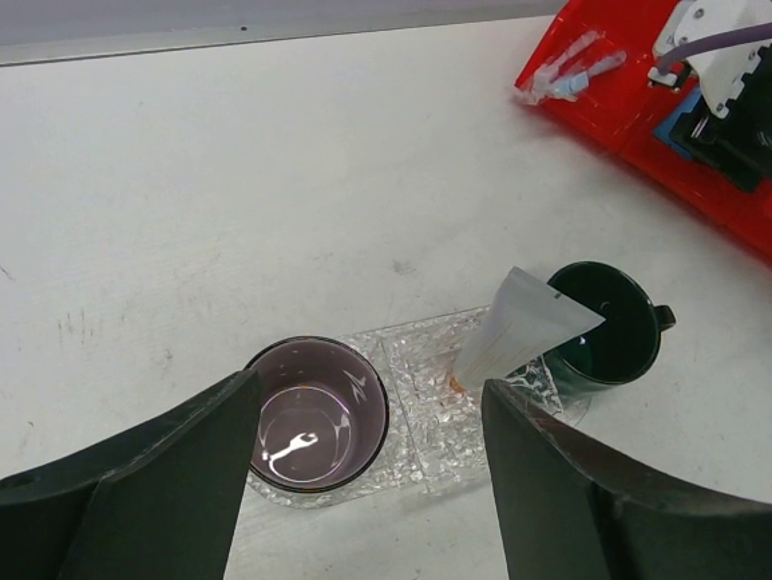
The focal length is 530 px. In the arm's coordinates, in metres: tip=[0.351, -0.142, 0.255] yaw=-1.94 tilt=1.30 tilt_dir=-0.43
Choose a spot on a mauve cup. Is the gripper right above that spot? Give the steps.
Mauve cup: pixel (325, 407)
Where the gripper would land: (316, 481)
Gap right in the picture ~ 0.004 m
Gap up in the picture ~ 0.051 m
Picture right, in the arm's axes = (cos(yaw), sin(yaw)) = (cos(-1.94), sin(-1.94)) = (-0.361, -0.933)
Picture up, in the arm's axes = (-sin(yaw), cos(yaw)) = (0.933, -0.361)
Move = gap right * picture right + gap up * picture up = 0.004 * (-0.361, -0.933) + 0.051 * (0.933, -0.361) = (0.046, -0.022) m
Target = tip + move = (0.351, -0.142) + (0.046, -0.022) = (0.397, -0.164) m
Distance to move = sqrt(0.046**2 + (-0.022)**2) = 0.051 m
Lined up (within 0.02 m)? 0.051 >= 0.02, so no
